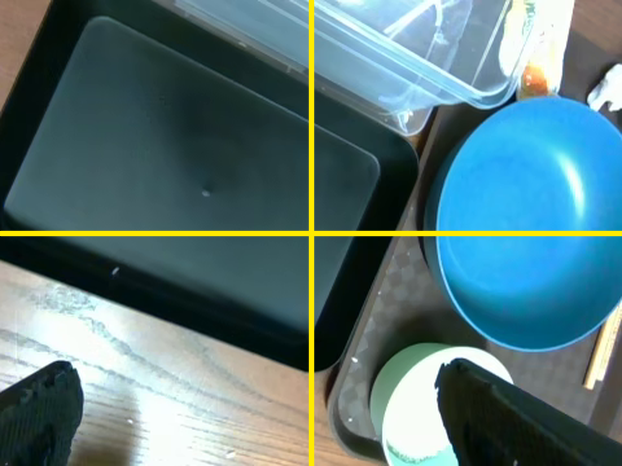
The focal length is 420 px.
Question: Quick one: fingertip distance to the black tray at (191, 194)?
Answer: Roughly 0.235 m

